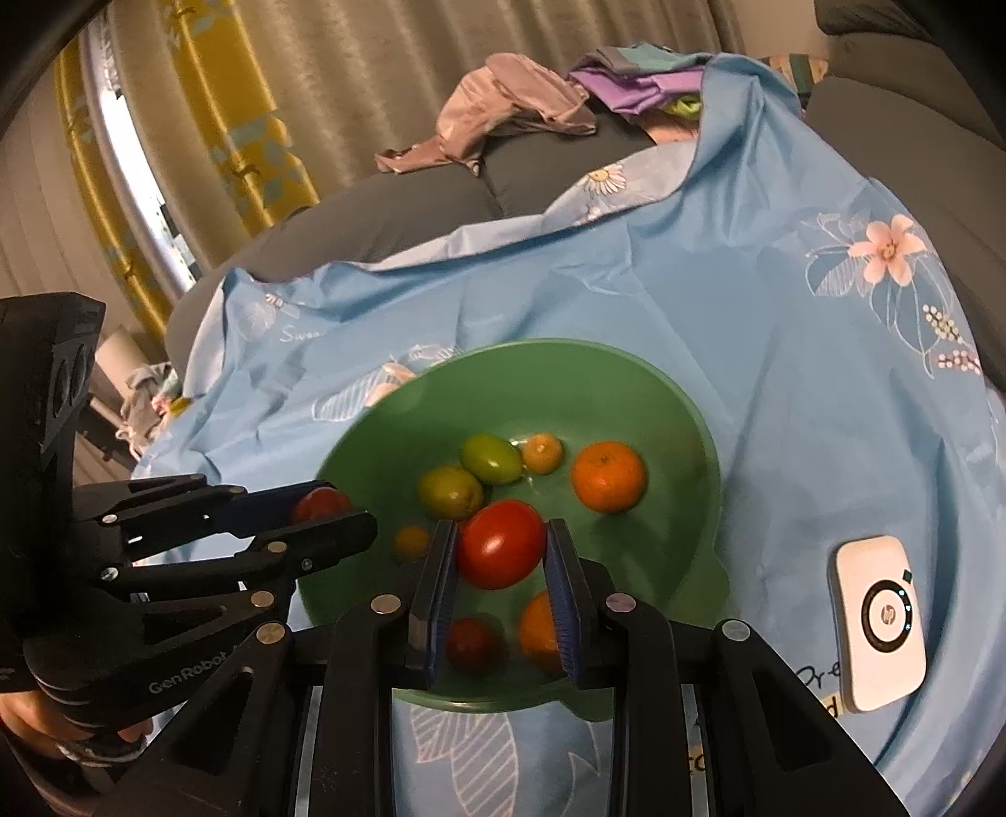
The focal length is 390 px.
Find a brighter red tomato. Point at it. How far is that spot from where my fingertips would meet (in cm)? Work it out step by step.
Where the fingertips would meet: pixel (504, 538), depth ≈ 12.9 cm
Brighter red tomato: pixel (501, 543), depth ≈ 10.6 cm
Forward = object depth − fingertip depth = 10.6 − 12.9 = -2.3 cm
Right of the fingertips ≈ -0.1 cm
Down from the fingertips ≈ -0.5 cm
Total distance = √(forward² + right² + down²) = √((-2.3)² + (-0.1)² + (-0.5)²) = 2.4 cm
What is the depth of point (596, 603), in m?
0.080
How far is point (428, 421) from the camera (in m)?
0.259
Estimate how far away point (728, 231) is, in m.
0.415
